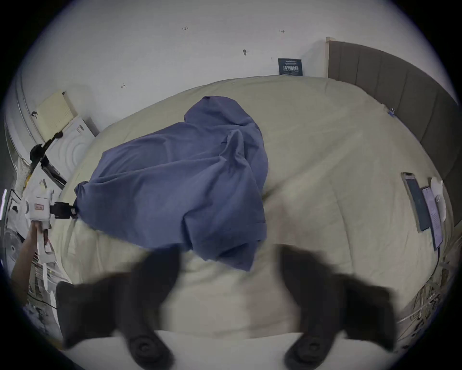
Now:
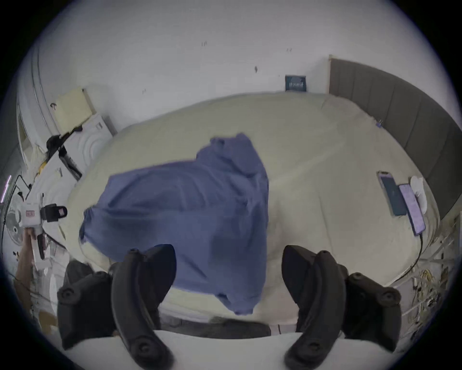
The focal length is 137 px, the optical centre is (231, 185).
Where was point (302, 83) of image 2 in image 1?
[297, 66]
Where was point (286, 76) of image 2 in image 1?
[280, 59]
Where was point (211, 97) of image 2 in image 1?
[195, 85]
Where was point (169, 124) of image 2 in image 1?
[146, 119]
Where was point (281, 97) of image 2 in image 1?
[274, 79]
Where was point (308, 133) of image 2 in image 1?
[315, 119]
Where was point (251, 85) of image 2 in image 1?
[240, 69]
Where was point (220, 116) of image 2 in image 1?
hidden
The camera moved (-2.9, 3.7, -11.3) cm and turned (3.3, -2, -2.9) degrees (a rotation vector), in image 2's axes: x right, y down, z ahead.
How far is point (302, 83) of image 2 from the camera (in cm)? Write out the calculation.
Match in image 1: (297, 66)
Lens distortion: too large to triangulate
Depth ~ 78.2 cm
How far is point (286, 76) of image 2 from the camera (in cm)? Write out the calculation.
Match in image 1: (280, 59)
Lens distortion: too large to triangulate
Depth ~ 77.2 cm
